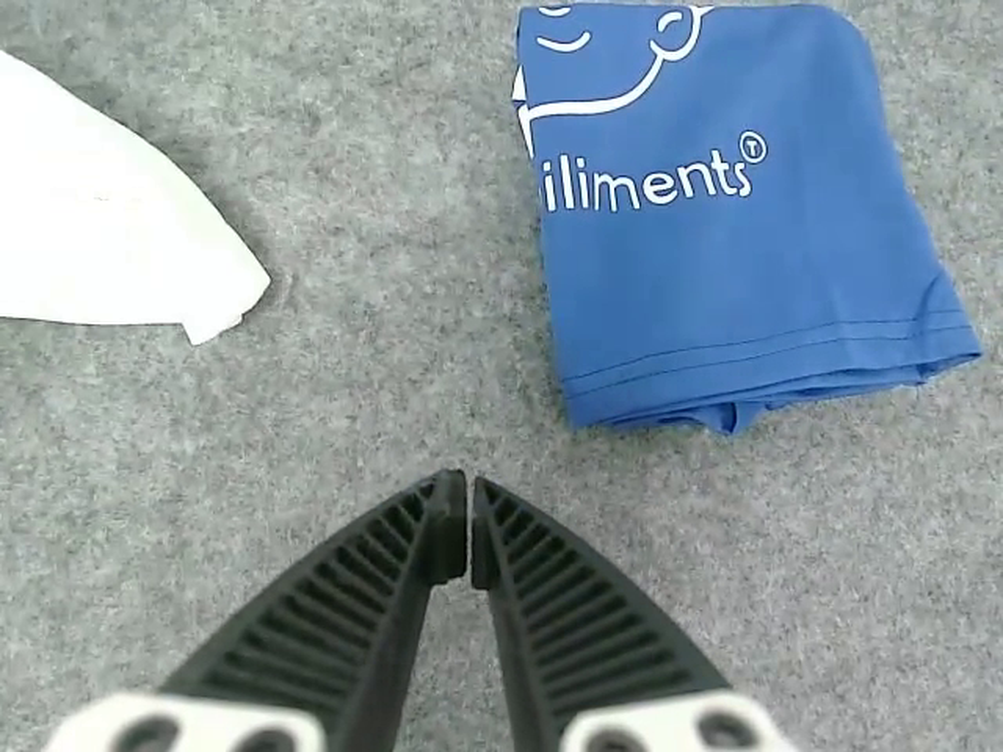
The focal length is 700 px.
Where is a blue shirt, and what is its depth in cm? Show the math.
Location: (743, 267)
Opposite edges: (541, 234), (902, 175)
Span in the image = sqrt((902 - 541)**2 + (234 - 175)**2) = 366 px
Physical span ~ 14.2 cm
Depth = focal length * physical span / span in the image = 700 * 14.2 / 366 = 27.2 cm
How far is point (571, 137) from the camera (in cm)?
25.5
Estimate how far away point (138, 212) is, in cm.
24.2
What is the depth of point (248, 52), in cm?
27.1
